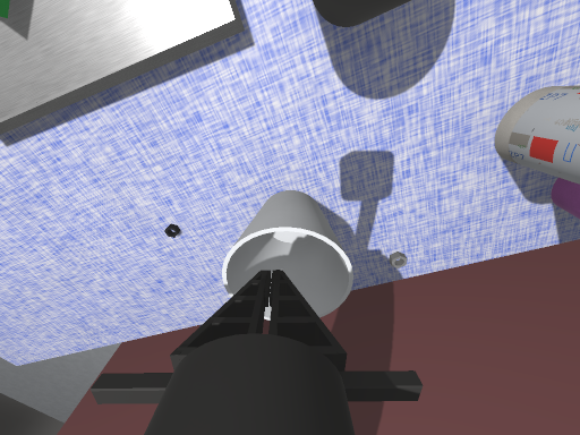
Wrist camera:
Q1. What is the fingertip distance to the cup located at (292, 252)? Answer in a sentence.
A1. It's 3.5in.

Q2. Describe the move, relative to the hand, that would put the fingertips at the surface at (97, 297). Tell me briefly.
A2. 10.1in left, 5.0in down and 5.0in forward in the hand's frame.

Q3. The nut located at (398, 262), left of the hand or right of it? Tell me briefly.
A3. Right, judging by the image.

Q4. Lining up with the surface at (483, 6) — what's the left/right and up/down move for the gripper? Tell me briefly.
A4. About 5.5in right and 6.5in up.

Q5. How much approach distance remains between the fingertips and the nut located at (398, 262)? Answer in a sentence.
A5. The nut located at (398, 262) is 3.7in ahead.

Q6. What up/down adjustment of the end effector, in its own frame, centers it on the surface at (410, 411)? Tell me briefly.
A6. 9.9in down relative to the gripper axis.

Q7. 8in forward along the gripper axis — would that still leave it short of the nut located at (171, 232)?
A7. no

